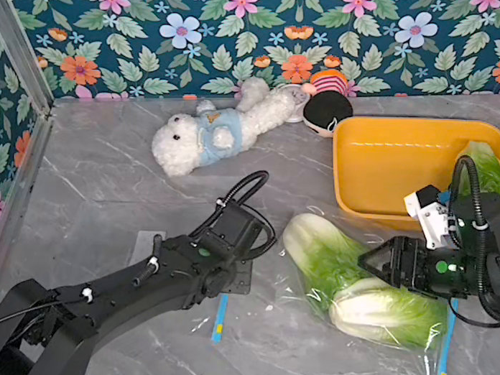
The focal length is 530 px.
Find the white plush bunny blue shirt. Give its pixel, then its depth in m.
(181, 144), 1.040 m
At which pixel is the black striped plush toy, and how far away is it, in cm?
(327, 101), 113.4 cm
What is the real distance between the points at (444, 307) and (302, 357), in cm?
24.3
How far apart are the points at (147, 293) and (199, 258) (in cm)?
10.6
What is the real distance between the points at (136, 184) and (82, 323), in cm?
63.6
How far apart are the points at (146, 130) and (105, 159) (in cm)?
11.1
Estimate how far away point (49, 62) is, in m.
1.185
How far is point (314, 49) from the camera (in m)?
1.155
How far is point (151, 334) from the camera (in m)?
0.888
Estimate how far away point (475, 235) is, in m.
0.604
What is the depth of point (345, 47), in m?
1.153
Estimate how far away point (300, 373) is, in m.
0.851
